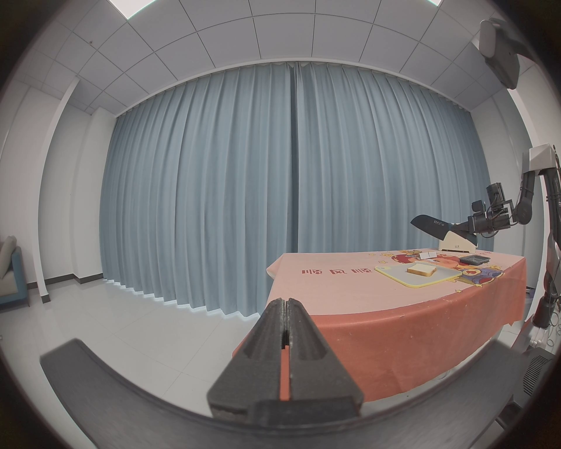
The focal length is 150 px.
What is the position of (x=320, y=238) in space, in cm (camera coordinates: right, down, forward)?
(33.7, 12.6, 126.0)

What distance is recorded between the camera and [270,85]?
1.286m

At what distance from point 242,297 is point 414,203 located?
6.249ft

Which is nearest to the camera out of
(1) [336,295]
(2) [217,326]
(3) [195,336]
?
(1) [336,295]

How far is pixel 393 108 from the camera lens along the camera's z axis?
1204 mm

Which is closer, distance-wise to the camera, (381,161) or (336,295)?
(336,295)

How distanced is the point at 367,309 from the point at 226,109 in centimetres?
190.6

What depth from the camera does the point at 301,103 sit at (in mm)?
1232

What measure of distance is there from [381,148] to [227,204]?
1.575 metres

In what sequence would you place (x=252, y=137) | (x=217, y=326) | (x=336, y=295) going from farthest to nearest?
(x=252, y=137)
(x=217, y=326)
(x=336, y=295)

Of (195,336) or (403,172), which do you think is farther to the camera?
(403,172)

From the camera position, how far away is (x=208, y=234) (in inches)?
53.22

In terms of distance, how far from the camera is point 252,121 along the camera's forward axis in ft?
4.301

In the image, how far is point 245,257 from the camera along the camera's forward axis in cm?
129.2

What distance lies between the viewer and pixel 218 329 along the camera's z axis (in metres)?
1.078

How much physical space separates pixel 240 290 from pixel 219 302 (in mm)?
333

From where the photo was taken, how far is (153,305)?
121.8cm

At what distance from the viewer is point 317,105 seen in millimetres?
1222

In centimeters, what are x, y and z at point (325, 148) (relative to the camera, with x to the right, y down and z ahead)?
(40.4, -67.2, 124.6)

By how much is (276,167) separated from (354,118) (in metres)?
0.964

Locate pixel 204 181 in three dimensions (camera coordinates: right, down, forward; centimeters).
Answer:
(-72.7, -40.6, 133.6)

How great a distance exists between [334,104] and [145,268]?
275.7cm

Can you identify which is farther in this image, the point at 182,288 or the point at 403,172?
the point at 182,288
